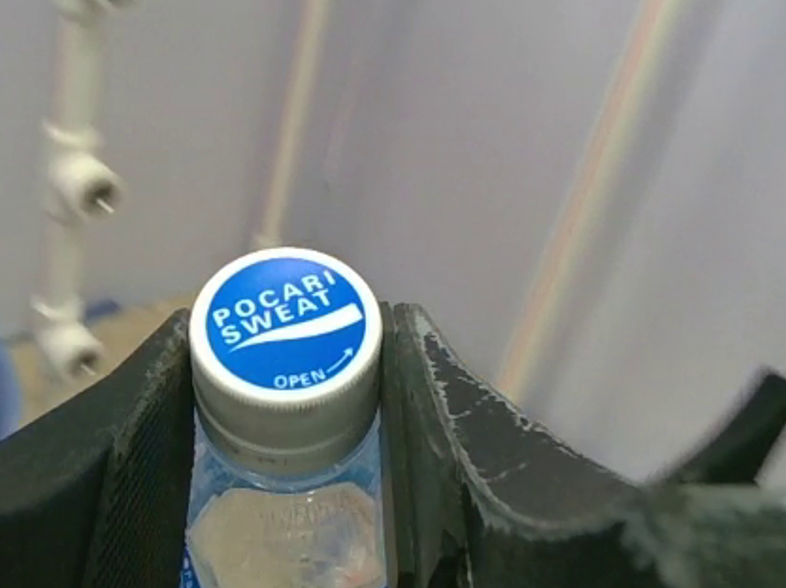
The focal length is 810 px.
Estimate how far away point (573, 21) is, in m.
0.821
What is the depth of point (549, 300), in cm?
89.6
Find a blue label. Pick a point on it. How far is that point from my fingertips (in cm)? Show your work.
Where the fingertips would meet: pixel (304, 319), depth ≈ 14.8 cm
Blue label: pixel (287, 319), depth ≈ 11.9 cm
Forward = object depth - fingertip depth = 11.9 - 14.8 = -2.9 cm
Right of the fingertips ≈ -0.1 cm
Down from the fingertips ≈ -0.5 cm
Total distance = √(forward² + right² + down²) = √((-2.9)² + (-0.1)² + (-0.5)²) = 2.9 cm
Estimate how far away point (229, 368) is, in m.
0.112
